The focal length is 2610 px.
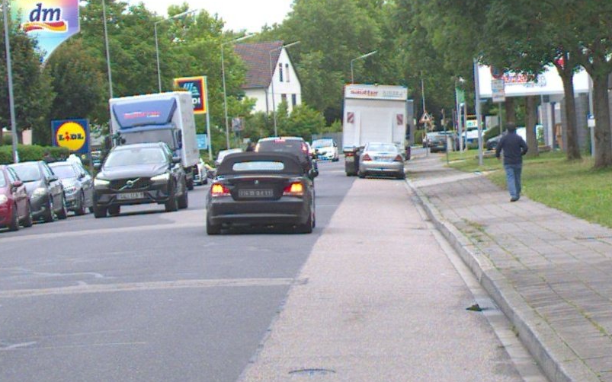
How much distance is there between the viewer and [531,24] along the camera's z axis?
63.8m

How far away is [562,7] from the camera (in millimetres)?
63662

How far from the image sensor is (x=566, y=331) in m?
18.2

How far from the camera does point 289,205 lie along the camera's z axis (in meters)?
41.9

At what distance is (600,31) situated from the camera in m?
66.1
